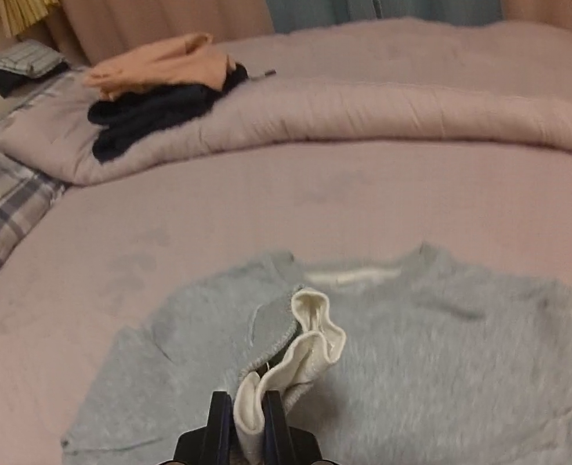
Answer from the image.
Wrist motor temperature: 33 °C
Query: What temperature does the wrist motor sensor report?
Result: The wrist motor temperature is 33 °C.
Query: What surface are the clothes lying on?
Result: A bed with pinkish bedding
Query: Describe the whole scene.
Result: A gripper with dark fingers is pinching part of a grey garment that is spread out on a bed with pinkish bedding. Farther back, an orange and a black piece of clothing are piled near a long ridge of bunched bedding. Checked fabric is visible at the left, and curtains hang in the background.
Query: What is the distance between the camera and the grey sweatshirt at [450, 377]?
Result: It's about 23.2 cm away.
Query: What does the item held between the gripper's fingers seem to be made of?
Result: Soft, fleecy fabric
